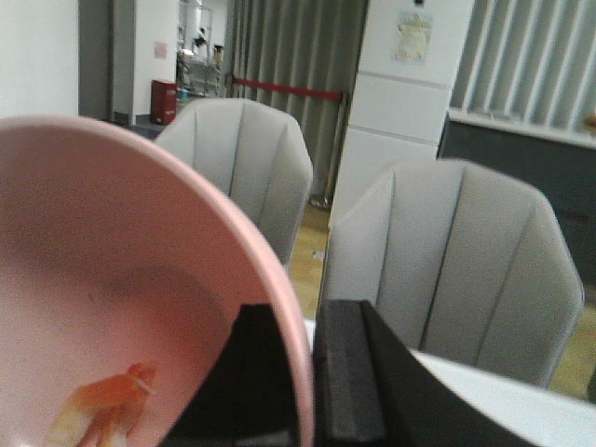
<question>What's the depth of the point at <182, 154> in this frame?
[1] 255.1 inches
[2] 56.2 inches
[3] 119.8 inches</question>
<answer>[2] 56.2 inches</answer>
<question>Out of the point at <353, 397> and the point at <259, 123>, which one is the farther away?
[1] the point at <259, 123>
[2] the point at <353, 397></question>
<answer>[1] the point at <259, 123></answer>
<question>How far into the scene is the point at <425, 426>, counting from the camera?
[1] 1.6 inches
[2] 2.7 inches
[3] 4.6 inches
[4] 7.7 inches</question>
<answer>[2] 2.7 inches</answer>
